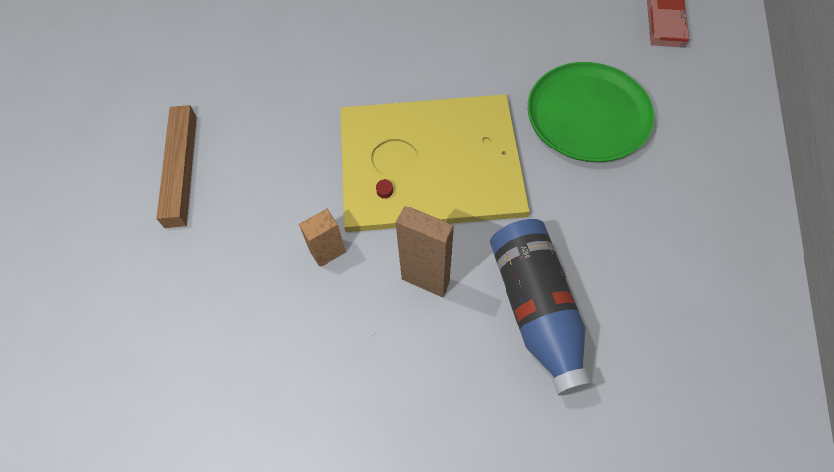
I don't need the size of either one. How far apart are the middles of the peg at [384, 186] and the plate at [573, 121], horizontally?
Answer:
About 0.24 m
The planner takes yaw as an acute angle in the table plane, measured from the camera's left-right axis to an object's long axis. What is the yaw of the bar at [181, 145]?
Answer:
About 84°
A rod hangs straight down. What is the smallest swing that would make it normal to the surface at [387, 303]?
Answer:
About 0°
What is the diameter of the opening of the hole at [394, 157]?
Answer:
About 0.05 m
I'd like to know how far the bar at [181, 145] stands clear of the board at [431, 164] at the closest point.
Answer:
About 0.16 m
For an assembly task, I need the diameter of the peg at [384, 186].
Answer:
About 0.02 m
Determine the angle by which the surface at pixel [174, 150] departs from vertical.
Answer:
About 90°
